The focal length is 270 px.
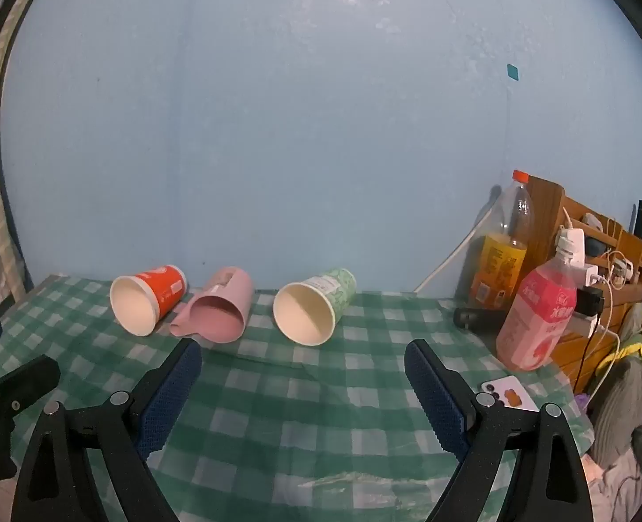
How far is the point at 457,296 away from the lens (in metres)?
0.503

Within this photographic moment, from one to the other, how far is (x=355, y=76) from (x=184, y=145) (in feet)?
0.919

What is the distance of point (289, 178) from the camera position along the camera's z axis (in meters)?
0.395

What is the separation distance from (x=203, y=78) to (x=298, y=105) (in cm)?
15.4

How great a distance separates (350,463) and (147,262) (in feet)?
1.476

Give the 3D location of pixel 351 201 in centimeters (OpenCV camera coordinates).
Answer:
(4.8, -9.3, 41.8)

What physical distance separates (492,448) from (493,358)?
14.90 inches

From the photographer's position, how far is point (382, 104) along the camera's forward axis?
359 mm

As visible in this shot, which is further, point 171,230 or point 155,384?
point 171,230

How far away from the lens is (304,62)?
0.323 m

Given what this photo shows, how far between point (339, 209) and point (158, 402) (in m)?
0.387

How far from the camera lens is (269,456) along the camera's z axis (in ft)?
0.647

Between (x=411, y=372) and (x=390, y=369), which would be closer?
(x=411, y=372)

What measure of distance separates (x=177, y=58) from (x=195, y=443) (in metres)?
0.513

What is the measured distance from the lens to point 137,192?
37.3 centimetres

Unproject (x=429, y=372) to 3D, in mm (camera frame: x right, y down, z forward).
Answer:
(39, 39, 85)

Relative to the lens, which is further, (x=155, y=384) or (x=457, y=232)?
(x=457, y=232)

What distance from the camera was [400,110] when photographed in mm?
363

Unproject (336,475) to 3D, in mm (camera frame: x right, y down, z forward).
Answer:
(17, 188, 186)

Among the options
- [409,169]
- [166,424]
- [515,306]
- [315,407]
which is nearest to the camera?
[166,424]

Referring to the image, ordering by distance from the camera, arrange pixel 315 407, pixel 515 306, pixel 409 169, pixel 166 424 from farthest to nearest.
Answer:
pixel 409 169, pixel 515 306, pixel 315 407, pixel 166 424

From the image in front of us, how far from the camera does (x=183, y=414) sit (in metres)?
0.220

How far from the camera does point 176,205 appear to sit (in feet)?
1.283
